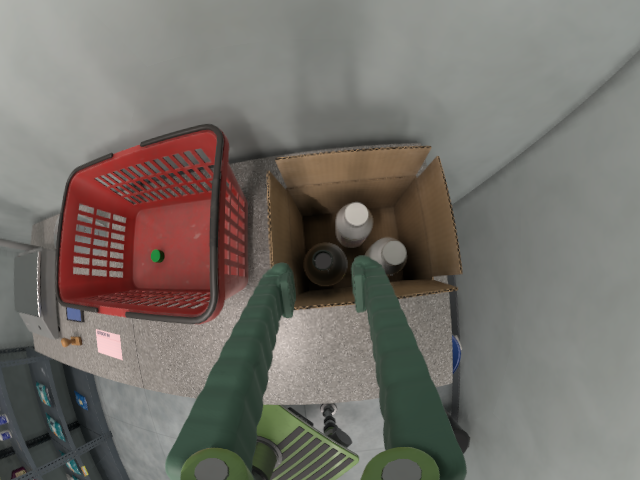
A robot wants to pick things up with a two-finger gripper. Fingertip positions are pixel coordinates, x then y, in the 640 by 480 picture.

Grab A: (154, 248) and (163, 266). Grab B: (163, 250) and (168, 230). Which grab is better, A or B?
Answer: A

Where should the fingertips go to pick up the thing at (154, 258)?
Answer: [[158, 266], [161, 245]]

